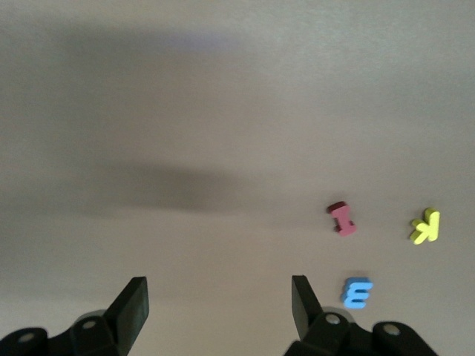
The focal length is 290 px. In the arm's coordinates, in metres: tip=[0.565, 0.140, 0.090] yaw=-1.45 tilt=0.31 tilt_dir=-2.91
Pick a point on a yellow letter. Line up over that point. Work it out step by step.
Yellow letter: pixel (427, 226)
Going straight down, the gripper lands at: (221, 204)
Gap right in the picture ~ 0.190 m
Gap up in the picture ~ -0.029 m
Picture right, in the arm's axes = (cos(yaw), sin(yaw)) = (cos(-1.45), sin(-1.45)) = (0.121, -0.993)
Picture up, in the arm's axes = (-sin(yaw), cos(yaw)) = (0.993, 0.121)
Move = gap right * picture right + gap up * picture up = 0.190 * (0.121, -0.993) + (-0.029) * (0.993, 0.121) = (-0.006, -0.192) m
New position = tip + move = (0.565, 0.140) + (-0.006, -0.192) = (0.559, -0.052) m
Length of the move = sqrt((-0.006)**2 + (-0.192)**2) = 0.192 m
Lined up already (within 0.02 m)? 0.192 >= 0.02, so no
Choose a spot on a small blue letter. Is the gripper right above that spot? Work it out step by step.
Small blue letter: pixel (356, 293)
Going straight down, the gripper lands at: (221, 204)
Gap right in the picture ~ 0.137 m
Gap up in the picture ~ -0.110 m
Picture right, in the arm's axes = (cos(yaw), sin(yaw)) = (cos(-1.45), sin(-1.45)) = (0.121, -0.993)
Picture up, in the arm's axes = (-sin(yaw), cos(yaw)) = (0.993, 0.121)
Move = gap right * picture right + gap up * picture up = 0.137 * (0.121, -0.993) + (-0.110) * (0.993, 0.121) = (-0.093, -0.149) m
New position = tip + move = (0.565, 0.140) + (-0.093, -0.149) = (0.472, -0.009) m
Length of the move = sqrt((-0.093)**2 + (-0.149)**2) = 0.176 m
Lined up (within 0.02 m)? 0.176 >= 0.02, so no
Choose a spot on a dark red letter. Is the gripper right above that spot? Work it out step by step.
Dark red letter: pixel (343, 218)
Going straight down, the gripper lands at: (221, 204)
Gap right in the picture ~ 0.108 m
Gap up in the picture ~ -0.016 m
Picture right, in the arm's axes = (cos(yaw), sin(yaw)) = (cos(-1.45), sin(-1.45)) = (0.121, -0.993)
Picture up, in the arm's axes = (-sin(yaw), cos(yaw)) = (0.993, 0.121)
Move = gap right * picture right + gap up * picture up = 0.108 * (0.121, -0.993) + (-0.016) * (0.993, 0.121) = (-0.003, -0.109) m
New position = tip + move = (0.565, 0.140) + (-0.003, -0.109) = (0.562, 0.031) m
Length of the move = sqrt((-0.003)**2 + (-0.109)**2) = 0.109 m
Lined up (within 0.02 m)? 0.109 >= 0.02, so no
